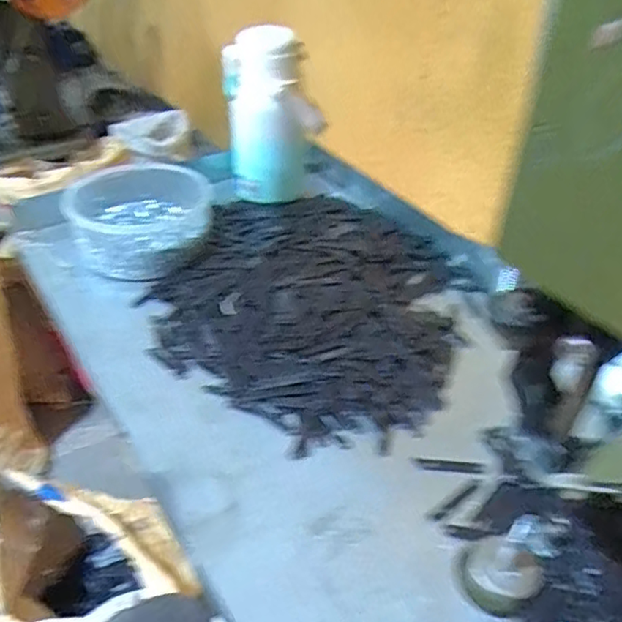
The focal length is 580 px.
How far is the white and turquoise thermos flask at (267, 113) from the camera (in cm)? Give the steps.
Endpoints: (265, 24), (285, 202)
True size ≈ 21.9 cm
Size in the image = √((285 − 265)² + (202 − 24)²) = 179 px
Depth = focal length × true size ÷ size in the image = 580 × 21.9 ÷ 179 = 71.0 cm
